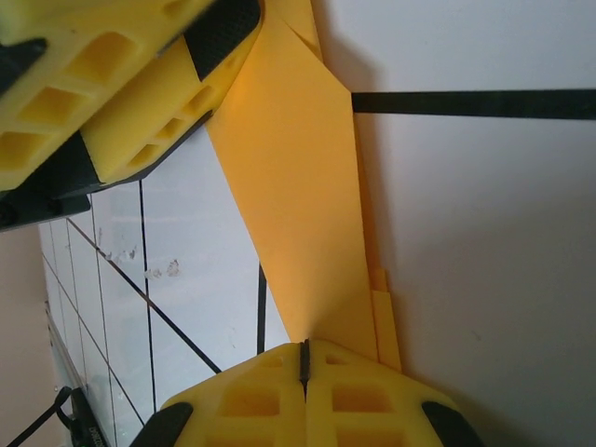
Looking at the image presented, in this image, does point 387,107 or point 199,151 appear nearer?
point 387,107

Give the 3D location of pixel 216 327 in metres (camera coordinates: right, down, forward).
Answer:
(-0.031, 0.038, 0.139)

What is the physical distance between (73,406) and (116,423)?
0.167 metres

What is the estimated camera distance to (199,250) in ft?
0.460

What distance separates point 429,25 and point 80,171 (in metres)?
0.091

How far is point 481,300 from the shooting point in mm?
62

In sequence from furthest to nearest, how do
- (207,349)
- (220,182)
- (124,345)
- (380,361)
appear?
(124,345) > (207,349) > (220,182) > (380,361)

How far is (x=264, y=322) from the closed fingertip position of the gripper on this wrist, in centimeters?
2.5

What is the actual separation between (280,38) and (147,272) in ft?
0.475

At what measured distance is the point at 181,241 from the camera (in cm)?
15.2

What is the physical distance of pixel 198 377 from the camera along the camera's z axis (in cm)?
15.9

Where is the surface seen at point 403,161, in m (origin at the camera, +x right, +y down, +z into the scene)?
(0.020, -0.013, 0.070)

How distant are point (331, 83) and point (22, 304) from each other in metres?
0.651

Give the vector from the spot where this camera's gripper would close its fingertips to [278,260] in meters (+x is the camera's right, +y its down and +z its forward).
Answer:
(-0.007, -0.026, 0.006)

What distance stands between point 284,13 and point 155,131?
0.043m

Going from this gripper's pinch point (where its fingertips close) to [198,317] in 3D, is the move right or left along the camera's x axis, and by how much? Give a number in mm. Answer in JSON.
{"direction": "left", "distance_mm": 42}

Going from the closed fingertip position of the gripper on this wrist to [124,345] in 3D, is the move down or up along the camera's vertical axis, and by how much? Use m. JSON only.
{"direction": "down", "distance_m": 0.046}

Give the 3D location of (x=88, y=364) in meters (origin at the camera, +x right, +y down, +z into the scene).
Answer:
(-0.210, 0.138, 0.366)

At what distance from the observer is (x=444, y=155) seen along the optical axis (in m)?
0.064

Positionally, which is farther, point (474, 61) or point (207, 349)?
point (207, 349)

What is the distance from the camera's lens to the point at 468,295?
2.52 inches

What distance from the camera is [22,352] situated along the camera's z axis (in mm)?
572

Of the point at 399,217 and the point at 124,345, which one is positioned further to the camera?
the point at 124,345

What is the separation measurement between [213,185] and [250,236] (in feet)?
0.083

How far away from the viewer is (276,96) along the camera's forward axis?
0.292 ft

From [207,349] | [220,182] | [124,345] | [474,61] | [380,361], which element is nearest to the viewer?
[474,61]

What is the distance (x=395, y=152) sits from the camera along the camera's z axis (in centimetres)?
7.1
